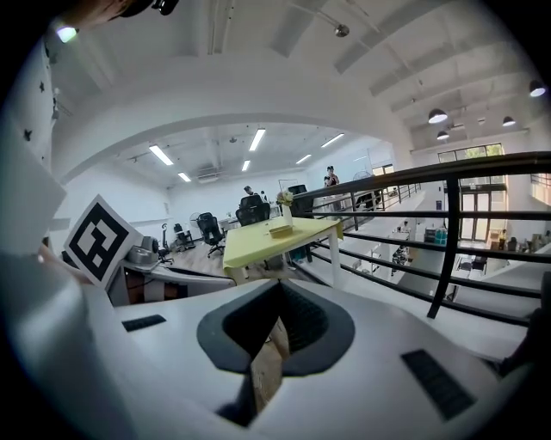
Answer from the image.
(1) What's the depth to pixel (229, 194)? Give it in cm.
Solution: 551 centimetres
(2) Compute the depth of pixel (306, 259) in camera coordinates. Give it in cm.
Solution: 178 centimetres
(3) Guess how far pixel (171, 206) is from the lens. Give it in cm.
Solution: 510 centimetres
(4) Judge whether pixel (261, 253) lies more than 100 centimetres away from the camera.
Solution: no
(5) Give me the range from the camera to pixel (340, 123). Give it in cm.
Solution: 198 centimetres
